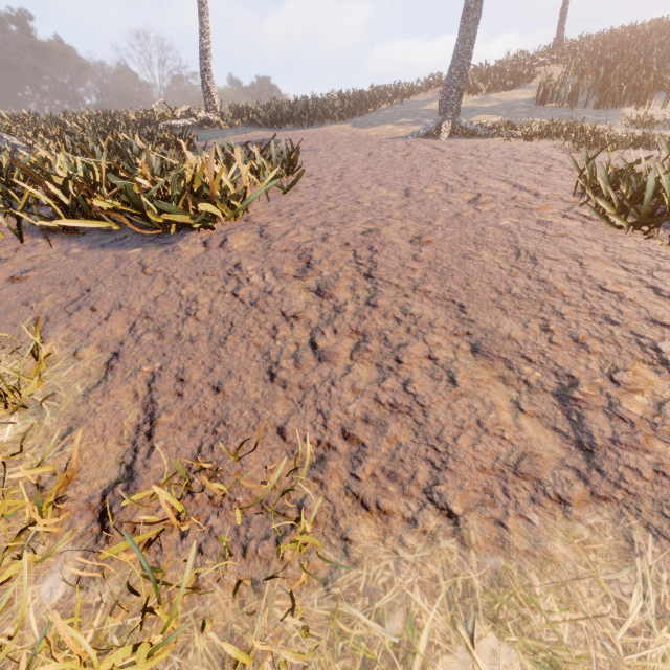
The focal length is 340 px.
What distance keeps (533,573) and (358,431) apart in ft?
3.86

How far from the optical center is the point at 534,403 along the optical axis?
235cm

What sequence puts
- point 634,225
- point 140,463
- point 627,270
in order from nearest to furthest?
point 140,463 < point 627,270 < point 634,225

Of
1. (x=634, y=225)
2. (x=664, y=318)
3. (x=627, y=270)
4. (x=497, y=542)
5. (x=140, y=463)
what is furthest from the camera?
(x=634, y=225)

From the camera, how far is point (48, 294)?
12.7 feet

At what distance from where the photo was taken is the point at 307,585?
1.69 meters

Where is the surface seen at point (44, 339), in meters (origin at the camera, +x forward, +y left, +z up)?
(3.34, 2.90, -0.05)

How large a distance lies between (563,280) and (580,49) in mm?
26978

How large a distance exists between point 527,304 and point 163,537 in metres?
3.34

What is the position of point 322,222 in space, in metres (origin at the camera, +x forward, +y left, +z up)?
(4.92, 0.18, 1.65)

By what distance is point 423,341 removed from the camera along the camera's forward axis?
291 cm

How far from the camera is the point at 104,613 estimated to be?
1642 mm

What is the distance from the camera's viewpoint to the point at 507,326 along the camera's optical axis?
9.62 feet

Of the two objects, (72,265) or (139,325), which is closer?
(139,325)

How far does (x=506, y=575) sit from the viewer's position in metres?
1.65

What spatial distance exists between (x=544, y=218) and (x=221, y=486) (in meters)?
5.15

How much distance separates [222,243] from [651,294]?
4710 millimetres

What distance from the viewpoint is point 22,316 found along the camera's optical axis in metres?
3.62

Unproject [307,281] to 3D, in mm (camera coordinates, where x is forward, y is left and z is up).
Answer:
(3732, 309, 601)

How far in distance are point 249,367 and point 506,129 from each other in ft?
44.8

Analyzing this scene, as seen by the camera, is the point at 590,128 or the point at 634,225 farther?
the point at 590,128

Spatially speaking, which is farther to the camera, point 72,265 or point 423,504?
point 72,265

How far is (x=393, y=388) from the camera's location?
2584 mm
